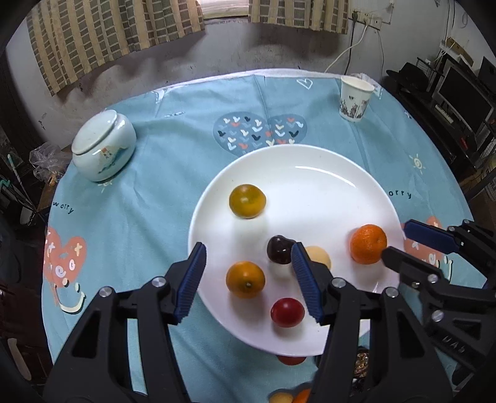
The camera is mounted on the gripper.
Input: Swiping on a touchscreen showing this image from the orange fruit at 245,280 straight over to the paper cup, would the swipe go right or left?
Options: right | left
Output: right
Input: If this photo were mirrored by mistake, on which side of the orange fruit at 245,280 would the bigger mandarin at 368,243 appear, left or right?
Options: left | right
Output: left
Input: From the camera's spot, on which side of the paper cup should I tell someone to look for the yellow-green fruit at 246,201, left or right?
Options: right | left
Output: left
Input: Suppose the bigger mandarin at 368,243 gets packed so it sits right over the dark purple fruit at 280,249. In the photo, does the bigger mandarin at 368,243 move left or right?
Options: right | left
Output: left
